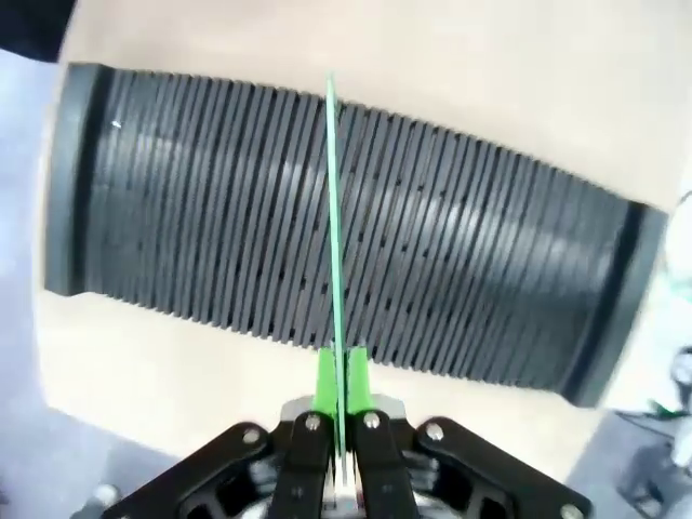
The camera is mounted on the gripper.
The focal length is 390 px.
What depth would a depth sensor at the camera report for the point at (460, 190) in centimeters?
approx. 26.0 cm
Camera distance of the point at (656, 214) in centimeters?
approx. 23.9 cm
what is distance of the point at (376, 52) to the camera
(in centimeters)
approx. 25.6 cm
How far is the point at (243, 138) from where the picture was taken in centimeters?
approx. 25.1 cm
